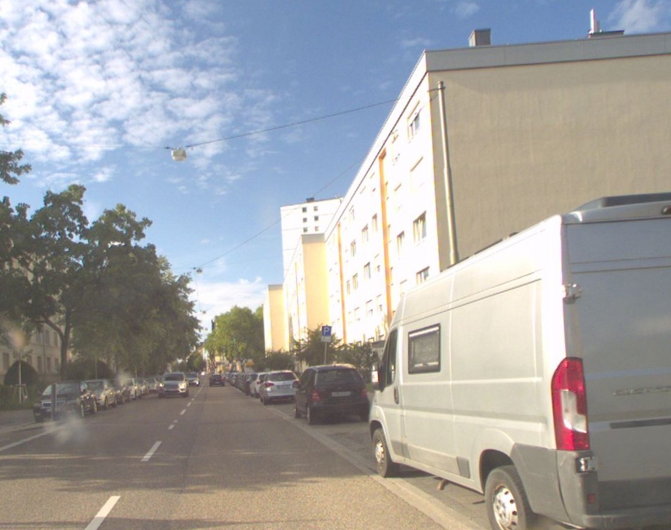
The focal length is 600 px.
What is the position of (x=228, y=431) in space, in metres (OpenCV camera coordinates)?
(-2.69, 4.12, 14.47)

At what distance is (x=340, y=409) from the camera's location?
15562 mm

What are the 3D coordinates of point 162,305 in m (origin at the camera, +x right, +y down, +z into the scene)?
(-10.43, 2.27, 35.03)

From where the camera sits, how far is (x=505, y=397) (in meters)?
4.79

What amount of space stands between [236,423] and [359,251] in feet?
110

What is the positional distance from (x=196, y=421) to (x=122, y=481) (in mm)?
10907

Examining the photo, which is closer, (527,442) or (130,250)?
(527,442)

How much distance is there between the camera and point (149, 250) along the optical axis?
3746 cm

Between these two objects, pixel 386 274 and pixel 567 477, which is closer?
pixel 567 477

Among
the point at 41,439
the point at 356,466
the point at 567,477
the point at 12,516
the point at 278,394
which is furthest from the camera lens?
the point at 278,394

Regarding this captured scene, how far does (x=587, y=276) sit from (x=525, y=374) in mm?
773

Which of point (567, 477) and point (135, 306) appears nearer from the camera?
point (567, 477)

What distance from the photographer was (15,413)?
83.1ft

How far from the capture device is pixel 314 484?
760 cm

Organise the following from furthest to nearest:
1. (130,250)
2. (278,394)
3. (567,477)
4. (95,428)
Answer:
(130,250)
(278,394)
(95,428)
(567,477)

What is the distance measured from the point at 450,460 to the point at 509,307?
1.80 metres

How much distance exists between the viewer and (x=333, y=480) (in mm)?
7839

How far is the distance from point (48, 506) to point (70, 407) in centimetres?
1515

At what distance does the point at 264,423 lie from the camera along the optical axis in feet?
55.5

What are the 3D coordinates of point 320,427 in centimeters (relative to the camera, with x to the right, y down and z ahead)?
(-38, 407, 1499)

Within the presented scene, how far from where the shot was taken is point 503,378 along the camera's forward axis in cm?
485

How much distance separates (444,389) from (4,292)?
38577 millimetres

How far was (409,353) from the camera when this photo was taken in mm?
6996
